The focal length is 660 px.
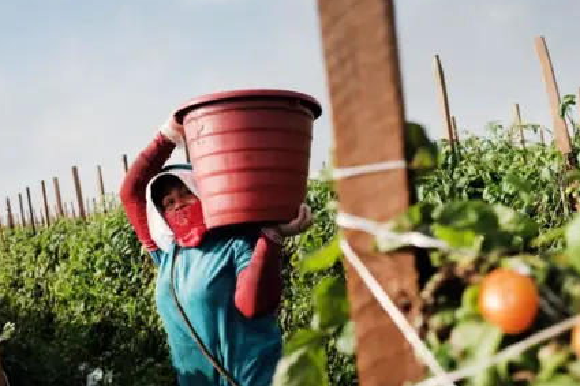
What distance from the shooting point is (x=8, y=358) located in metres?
2.77

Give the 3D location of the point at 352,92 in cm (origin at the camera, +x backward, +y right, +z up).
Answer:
(-81, 8, 12)

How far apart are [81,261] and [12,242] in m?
5.23

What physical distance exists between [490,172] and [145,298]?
135 inches

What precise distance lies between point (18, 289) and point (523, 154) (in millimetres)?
8103

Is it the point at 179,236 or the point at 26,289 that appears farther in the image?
the point at 26,289

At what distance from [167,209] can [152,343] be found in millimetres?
3710

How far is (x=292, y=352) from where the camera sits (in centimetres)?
86

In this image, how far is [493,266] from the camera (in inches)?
30.0

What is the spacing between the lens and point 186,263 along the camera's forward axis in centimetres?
243

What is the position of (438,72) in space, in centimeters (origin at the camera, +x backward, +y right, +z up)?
(-613, 137, 110)

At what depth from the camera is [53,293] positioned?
8.68 metres

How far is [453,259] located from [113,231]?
6.99 m

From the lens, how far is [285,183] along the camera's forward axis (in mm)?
2043

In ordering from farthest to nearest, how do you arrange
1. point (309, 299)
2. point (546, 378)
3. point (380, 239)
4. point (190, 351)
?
point (309, 299) > point (190, 351) > point (380, 239) > point (546, 378)

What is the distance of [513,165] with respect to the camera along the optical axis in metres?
4.65

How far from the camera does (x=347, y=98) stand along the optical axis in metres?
0.82

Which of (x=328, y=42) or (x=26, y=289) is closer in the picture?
(x=328, y=42)

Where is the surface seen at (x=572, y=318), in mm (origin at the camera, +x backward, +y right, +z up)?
(-649, 282, -125)

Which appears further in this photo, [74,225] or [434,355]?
[74,225]

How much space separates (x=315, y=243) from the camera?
475 cm

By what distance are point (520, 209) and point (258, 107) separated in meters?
2.95

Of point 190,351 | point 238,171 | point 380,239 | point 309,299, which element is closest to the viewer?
point 380,239
